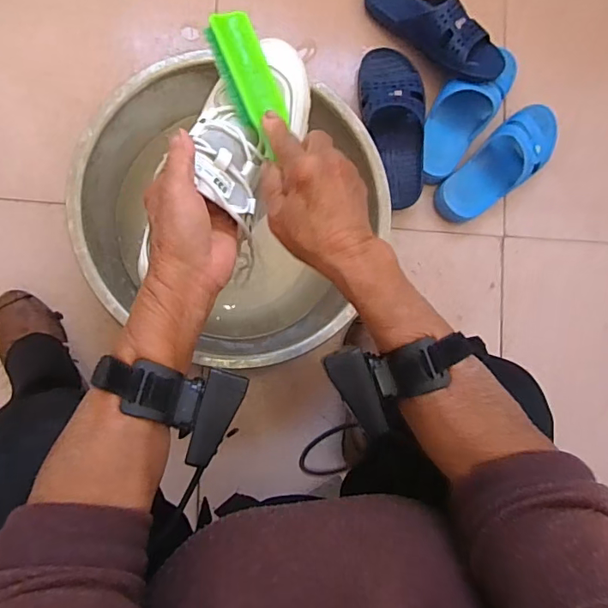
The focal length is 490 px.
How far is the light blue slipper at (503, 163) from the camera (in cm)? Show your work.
Opposite edges: (443, 219), (553, 112)
Actual span across the line of sight ≈ 25.3 cm
Span in pixels = √((553 - 443)² + (219 - 112)²) = 153 px
Distance from the camera = focal length × actual span / span in pixels = 490 × 25.3 / 153 = 81.0 cm
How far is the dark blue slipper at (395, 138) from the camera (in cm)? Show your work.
Opposite edges: (385, 47), (402, 210)
Actual span across the line of sight ≈ 26.0 cm
Span in pixels = √((402 - 385)² + (210 - 47)²) = 164 px
Distance from the camera = focal length × actual span / span in pixels = 490 × 26.0 / 164 = 77.7 cm
